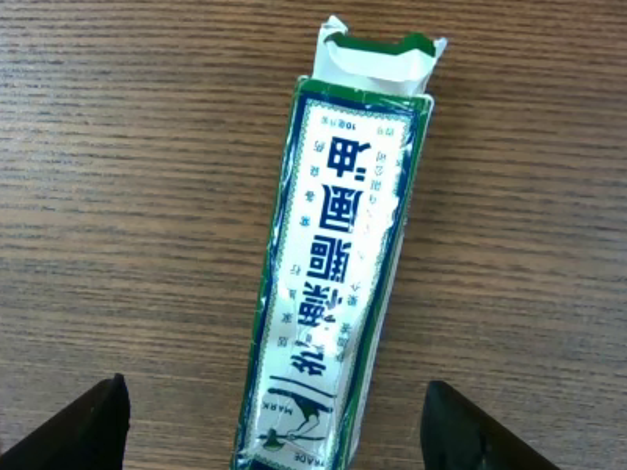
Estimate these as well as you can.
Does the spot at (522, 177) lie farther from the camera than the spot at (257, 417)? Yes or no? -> Yes
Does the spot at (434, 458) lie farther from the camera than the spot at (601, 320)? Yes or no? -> No
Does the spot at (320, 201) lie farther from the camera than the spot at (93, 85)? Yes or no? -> No
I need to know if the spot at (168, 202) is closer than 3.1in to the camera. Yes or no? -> No
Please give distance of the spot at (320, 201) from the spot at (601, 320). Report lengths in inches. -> 3.6
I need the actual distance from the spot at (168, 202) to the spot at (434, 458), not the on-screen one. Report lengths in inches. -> 3.7
